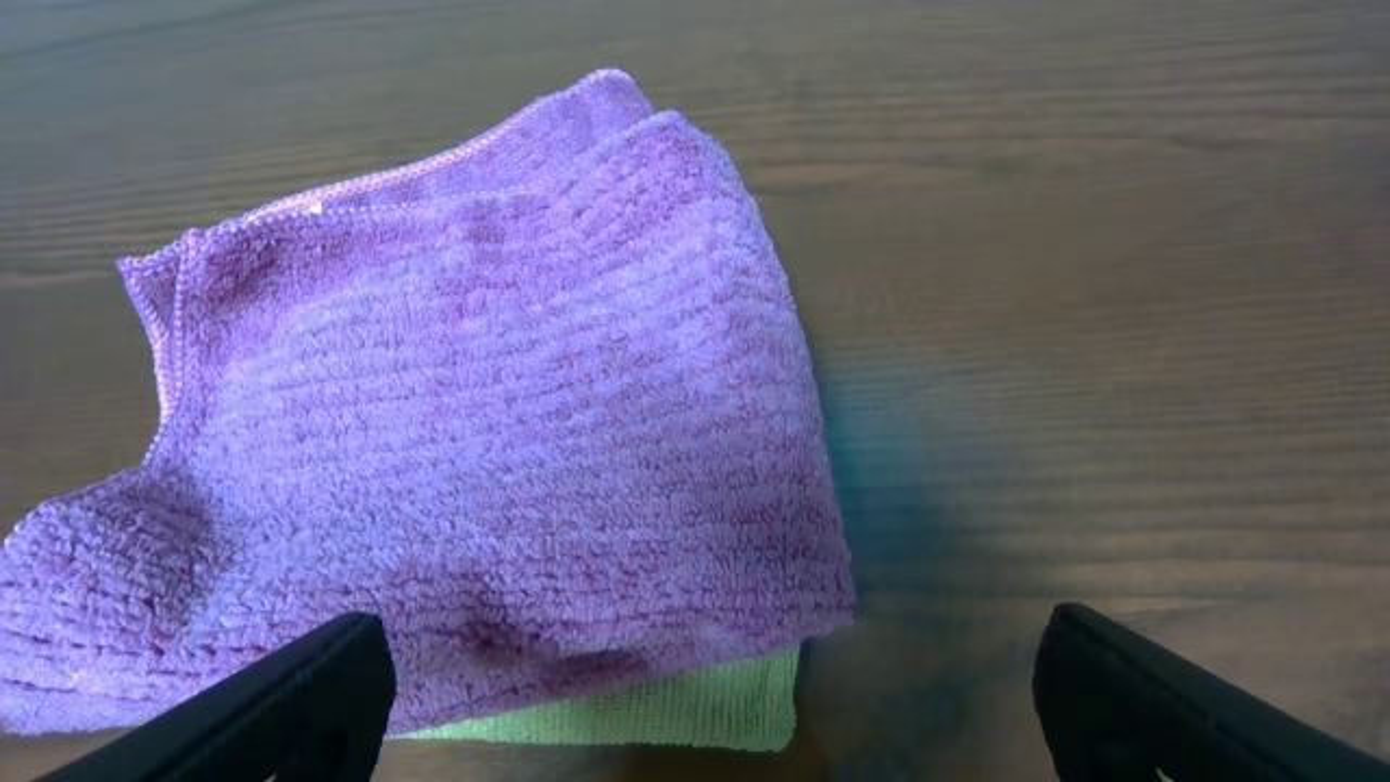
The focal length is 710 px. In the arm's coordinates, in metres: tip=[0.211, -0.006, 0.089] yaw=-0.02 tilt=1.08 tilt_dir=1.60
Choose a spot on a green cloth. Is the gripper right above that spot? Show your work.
Green cloth: at (654, 707)
Where the gripper would land: (722, 739)
Error right in the image ≈ -0.015 m
Error up in the image ≈ 0.006 m
Image right, in the arm's axes = (cos(yaw), sin(yaw)) = (cos(-0.02), sin(-0.02)) = (1.000, -0.020)
Image up, in the arm's axes = (-sin(yaw), cos(yaw)) = (0.020, 1.000)
Move = error right · image right + error up · image up = -0.015 · (1.000, -0.020) + 0.006 · (0.020, 1.000) = (-0.015, 0.006) m
Target = tip + move = (0.211, -0.006) + (-0.015, 0.006) = (0.196, 0.000) m
Length of the move = √((-0.015)² + 0.006²) = 0.016 m
Lined up (within 0.02 m)? 0.016 < 0.02, so yes
